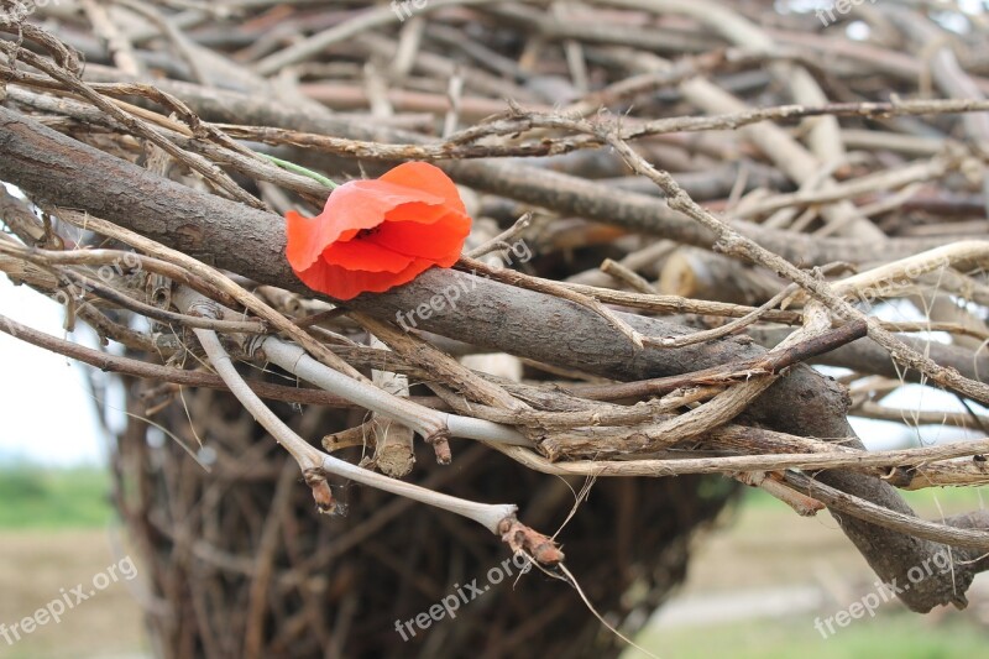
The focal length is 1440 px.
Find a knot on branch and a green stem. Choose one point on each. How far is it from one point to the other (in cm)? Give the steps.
Knot on branch: pixel (529, 542), depth ≈ 43.7 cm
Green stem: pixel (301, 171), depth ≈ 52.3 cm
Offset in the image plane ≈ 14.6 cm
Depth offset = 52.3 - 43.7 = 8.6 cm
Distance = √(offset in the image plane² + depth offset²) = √(14.6² + 8.6²) = 16.9 cm
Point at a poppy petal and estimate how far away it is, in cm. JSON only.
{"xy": [346, 216], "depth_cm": 45.2}
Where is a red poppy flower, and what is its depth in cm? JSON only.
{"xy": [380, 231], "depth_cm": 47.4}
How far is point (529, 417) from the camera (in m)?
0.471
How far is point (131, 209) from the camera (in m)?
0.481
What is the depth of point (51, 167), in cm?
47.6
